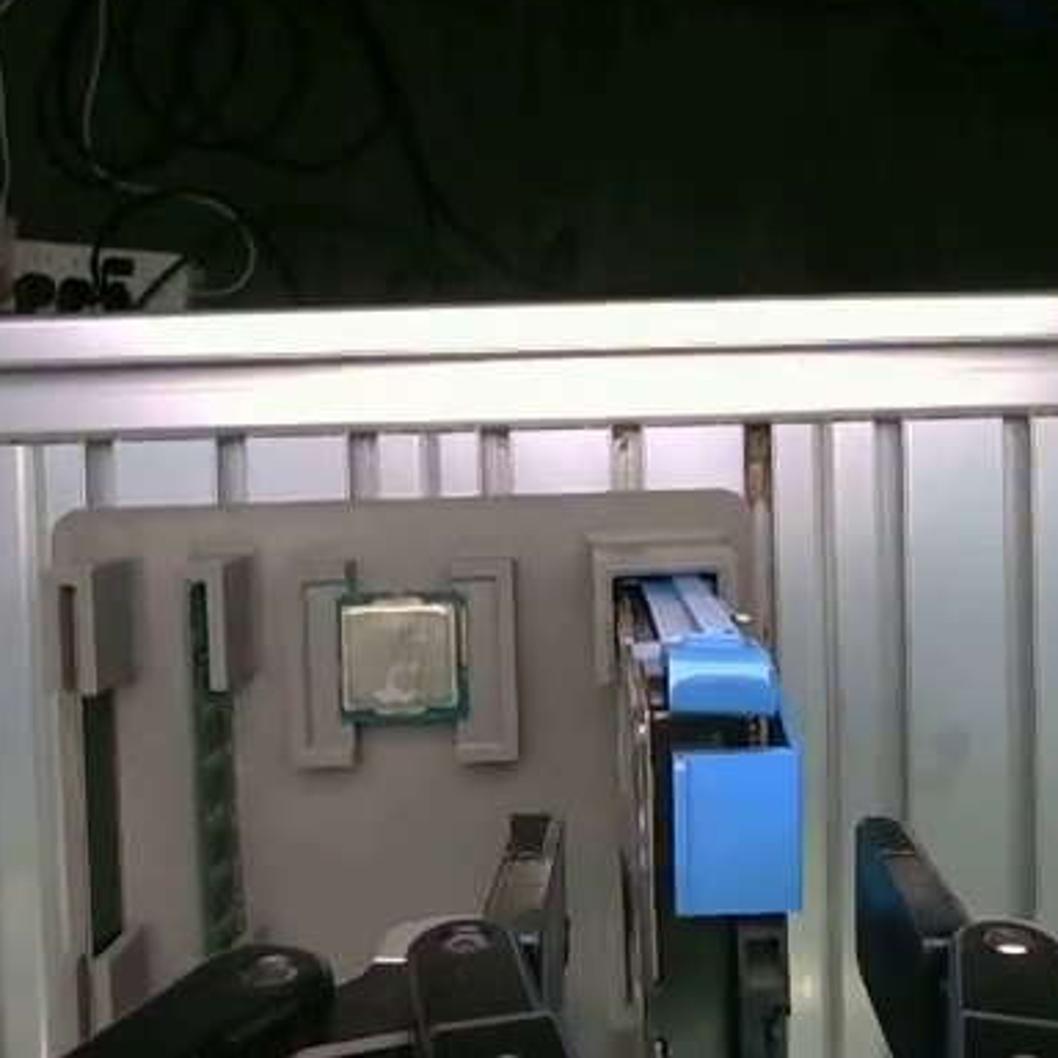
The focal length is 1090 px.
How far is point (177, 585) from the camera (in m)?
0.316
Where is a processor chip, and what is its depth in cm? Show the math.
Position in the image: (403, 657)
Opposite edges: (340, 659), (464, 659)
Size in the image = 464 − 340 = 124 px
True size ≈ 3.5 cm
Distance from the camera = focal length × true size ÷ size in the image = 1090 × 3.5 ÷ 124 = 30.8 cm
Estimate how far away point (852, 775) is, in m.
0.334
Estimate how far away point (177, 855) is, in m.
0.320
